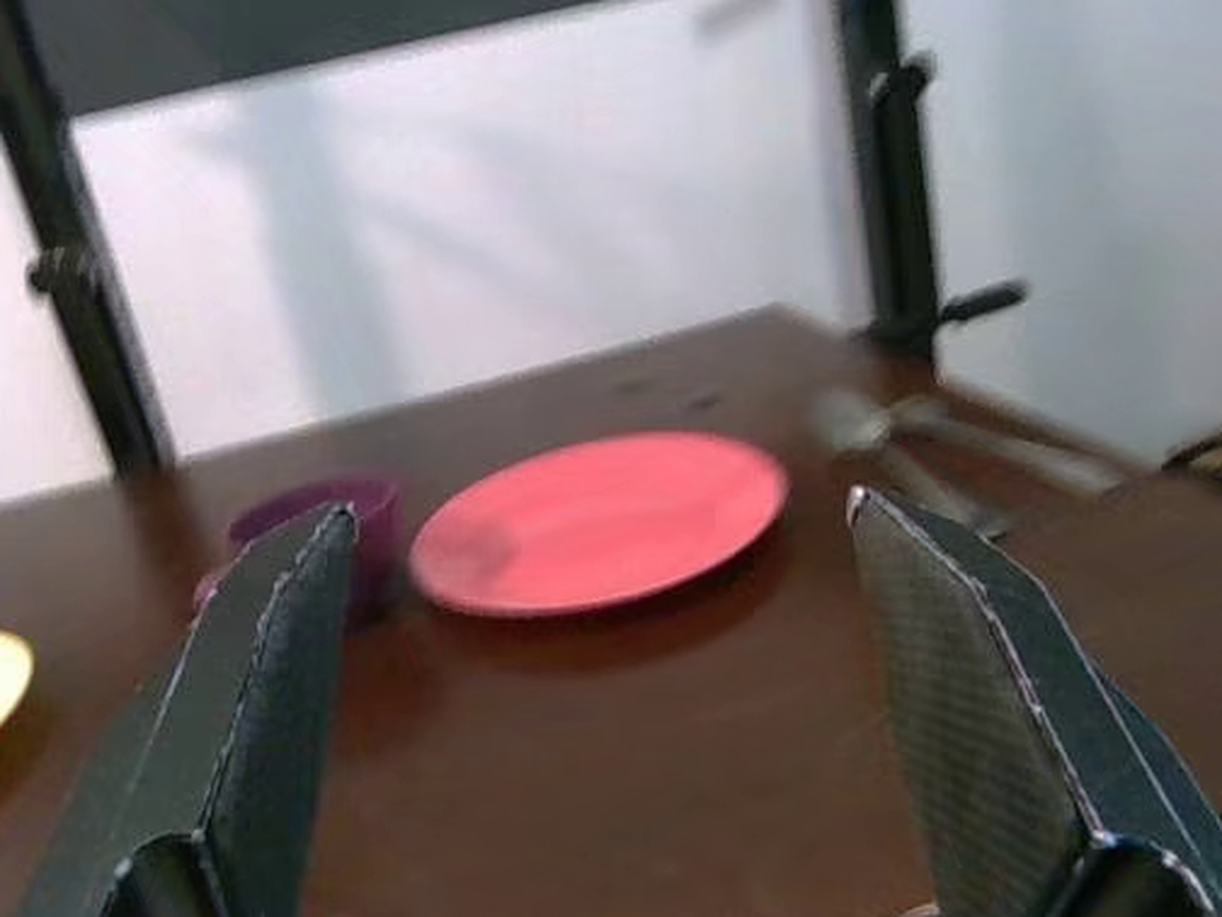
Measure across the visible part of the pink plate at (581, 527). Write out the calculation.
Physical size ≈ 19.9 cm
Opposite edges: (410, 566), (787, 482)
Apparent size = sqrt((787 - 410)^2 + (566 - 482)^2) = 386 px
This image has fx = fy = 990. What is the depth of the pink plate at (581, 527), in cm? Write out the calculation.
Distance from the camera = focal length * physical size / apparent size = 990 * 19.9 / 386 = 51.0 cm
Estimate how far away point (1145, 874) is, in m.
0.064
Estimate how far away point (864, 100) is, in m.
1.014
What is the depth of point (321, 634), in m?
0.095
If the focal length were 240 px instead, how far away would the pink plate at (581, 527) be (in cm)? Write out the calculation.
Distance from the camera = focal length * physical size / apparent size = 240 * 19.9 / 386 = 12.4 cm
